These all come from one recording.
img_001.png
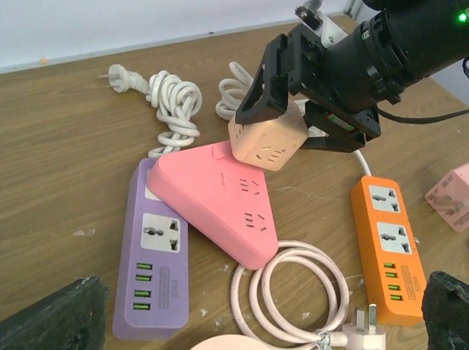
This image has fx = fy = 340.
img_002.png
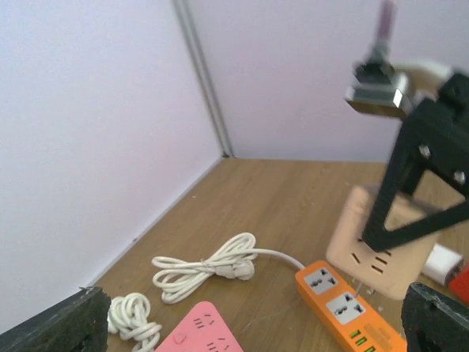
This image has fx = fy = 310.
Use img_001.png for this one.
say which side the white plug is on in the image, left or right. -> right
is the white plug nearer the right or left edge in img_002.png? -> right
